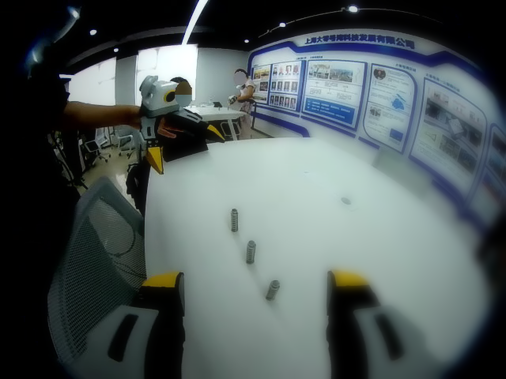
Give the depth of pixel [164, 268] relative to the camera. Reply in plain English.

Maybe 0.27 m.

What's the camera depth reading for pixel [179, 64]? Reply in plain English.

Roughly 3.00 m from the viewpoint.

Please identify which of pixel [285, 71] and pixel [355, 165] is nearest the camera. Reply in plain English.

The closer one is pixel [355, 165].

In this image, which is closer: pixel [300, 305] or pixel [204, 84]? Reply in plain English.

Pixel [300, 305] is the nearer one.

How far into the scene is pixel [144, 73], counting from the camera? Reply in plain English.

Its depth is about 2.68 m.

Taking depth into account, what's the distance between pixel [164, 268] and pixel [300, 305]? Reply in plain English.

Straight line: 0.26 m.

